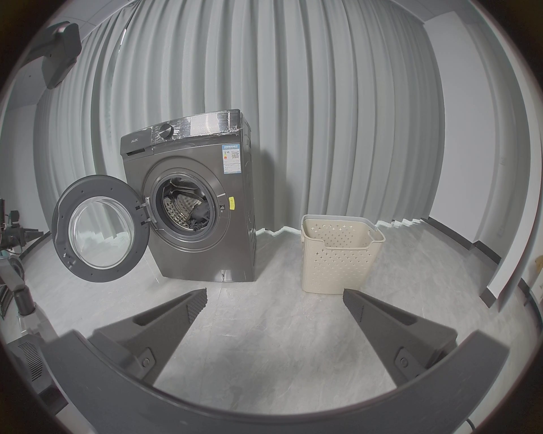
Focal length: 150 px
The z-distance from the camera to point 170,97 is 0.778 m.
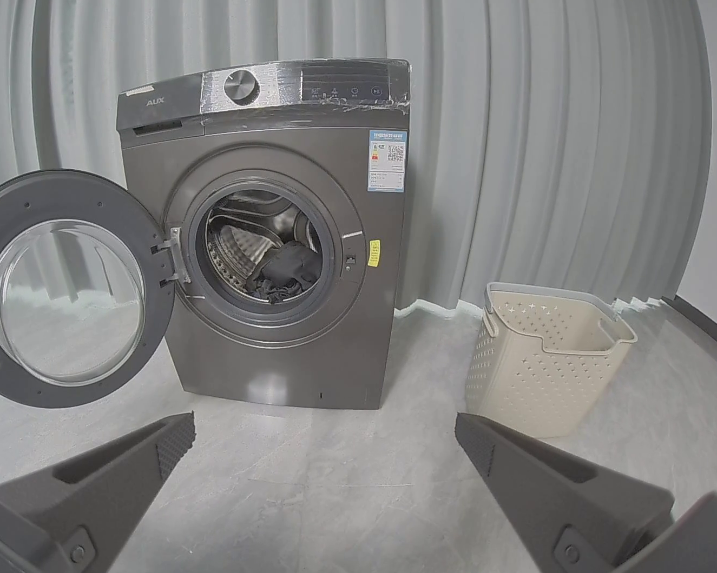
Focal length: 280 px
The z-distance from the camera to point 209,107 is 0.406 m.
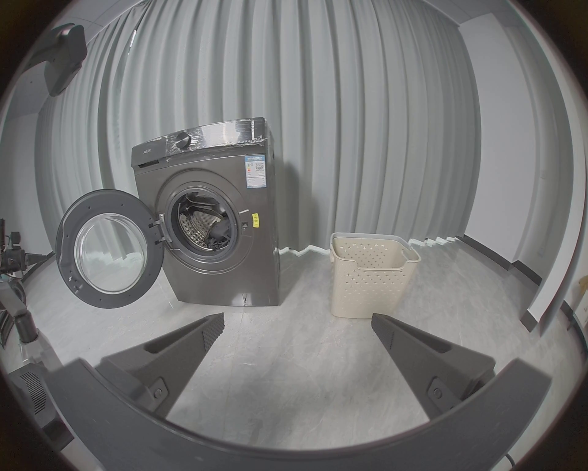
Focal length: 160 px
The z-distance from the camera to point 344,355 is 0.537 m.
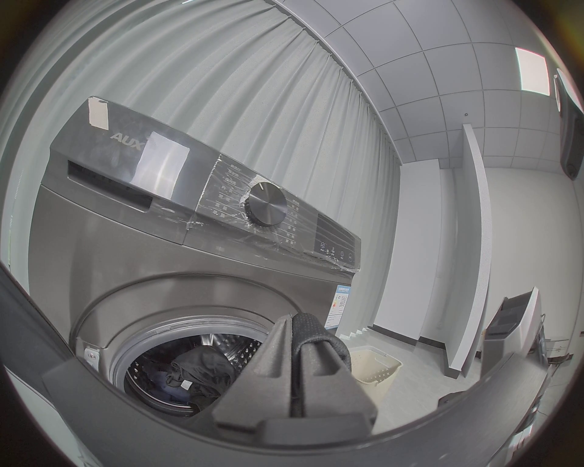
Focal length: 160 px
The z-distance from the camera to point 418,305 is 1.703 m.
